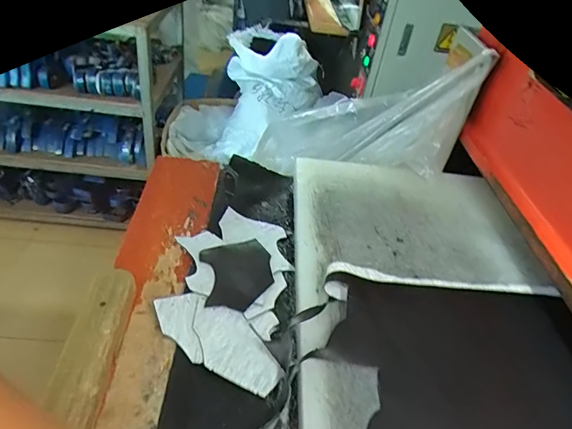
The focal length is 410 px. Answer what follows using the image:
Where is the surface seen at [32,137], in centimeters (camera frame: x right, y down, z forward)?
(-79.7, -24.3, 130.0)

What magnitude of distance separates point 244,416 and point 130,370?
0.129m

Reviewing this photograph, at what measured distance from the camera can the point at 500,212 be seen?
0.652m

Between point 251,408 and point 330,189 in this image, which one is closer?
point 251,408

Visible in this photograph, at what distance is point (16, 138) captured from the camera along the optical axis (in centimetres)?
129.9

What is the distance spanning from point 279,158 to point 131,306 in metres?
0.640

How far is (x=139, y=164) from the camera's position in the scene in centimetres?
171.4

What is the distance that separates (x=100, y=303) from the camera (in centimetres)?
44.2

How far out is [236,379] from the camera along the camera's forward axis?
0.455 meters

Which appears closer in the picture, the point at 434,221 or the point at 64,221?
the point at 434,221

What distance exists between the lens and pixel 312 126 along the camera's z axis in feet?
3.297

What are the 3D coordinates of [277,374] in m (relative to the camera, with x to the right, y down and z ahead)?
(-0.009, 0.179, 0.461)

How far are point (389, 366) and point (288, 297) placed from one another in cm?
16.2

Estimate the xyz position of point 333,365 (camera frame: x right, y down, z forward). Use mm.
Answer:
(52, 164, 448)

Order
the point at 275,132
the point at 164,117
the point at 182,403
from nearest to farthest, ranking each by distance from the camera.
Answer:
the point at 182,403
the point at 275,132
the point at 164,117

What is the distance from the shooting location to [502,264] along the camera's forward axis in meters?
0.589

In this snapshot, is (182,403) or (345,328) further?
(345,328)

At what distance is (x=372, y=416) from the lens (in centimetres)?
41.4

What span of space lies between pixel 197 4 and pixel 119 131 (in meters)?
1.308

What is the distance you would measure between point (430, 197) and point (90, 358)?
1.835 ft

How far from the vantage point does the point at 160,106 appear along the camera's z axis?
154.3 centimetres

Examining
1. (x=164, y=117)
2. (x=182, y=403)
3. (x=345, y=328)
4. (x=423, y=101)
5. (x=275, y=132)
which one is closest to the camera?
(x=182, y=403)

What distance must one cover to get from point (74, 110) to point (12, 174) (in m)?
0.395
